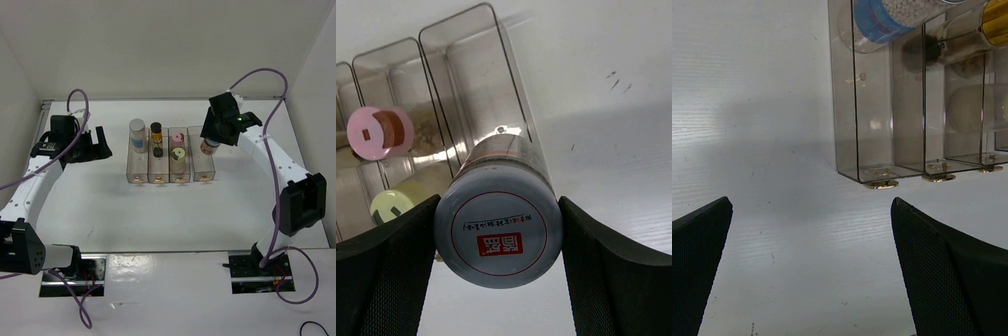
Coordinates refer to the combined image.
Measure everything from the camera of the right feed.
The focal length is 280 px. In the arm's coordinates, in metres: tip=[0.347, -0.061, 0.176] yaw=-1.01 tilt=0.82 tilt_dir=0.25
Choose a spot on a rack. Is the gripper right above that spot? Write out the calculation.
Rack: at (876, 140)
Going straight down, the gripper lands at: (768, 169)
Offset right in the picture ~ 0.132 m
Offset up in the picture ~ 0.033 m
Picture right, in the arm's axes = (cos(yaw), sin(yaw)) = (cos(-1.01), sin(-1.01)) = (0.532, -0.847)
Picture up, in the arm's axes = (-sin(yaw), cos(yaw)) = (0.847, 0.532)
Move = offset right * picture right + offset up * picture up = 0.132 * (0.532, -0.847) + 0.033 * (0.847, 0.532) = (0.098, -0.094) m
Goal = tip + move = (0.347, -0.061) + (0.098, -0.094) = (0.445, -0.155) m
Distance to move = sqrt(0.098**2 + (-0.094)**2) = 0.136 m
Lined up (within 0.02 m)? 0.136 >= 0.02, so no
